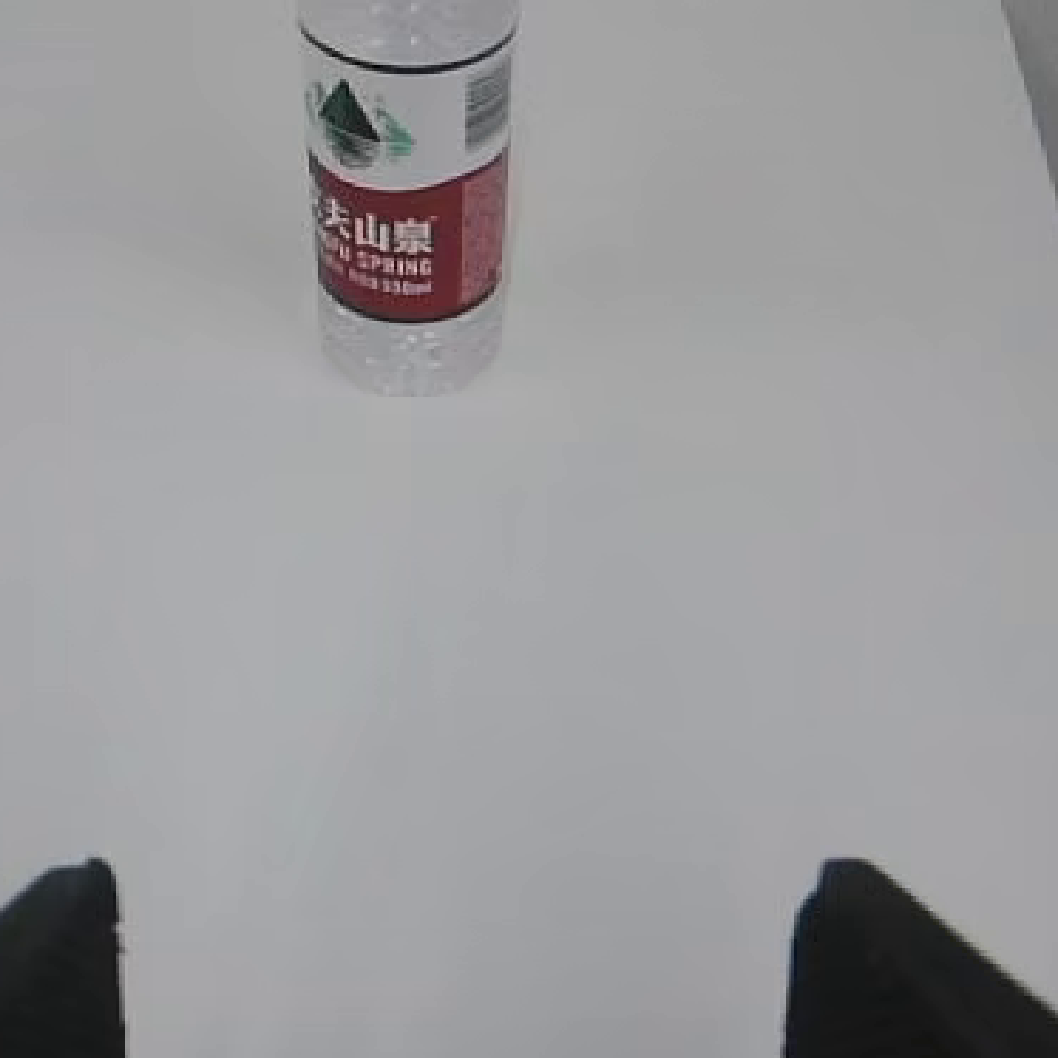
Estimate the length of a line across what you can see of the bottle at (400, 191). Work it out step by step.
Physical size: about 5.9 cm
Edge pixels: (313, 191), (506, 191)
Size in the image = 506 - 313 = 193 px
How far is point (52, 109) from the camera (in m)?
0.573
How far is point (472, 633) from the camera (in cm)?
42.1
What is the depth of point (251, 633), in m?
0.419
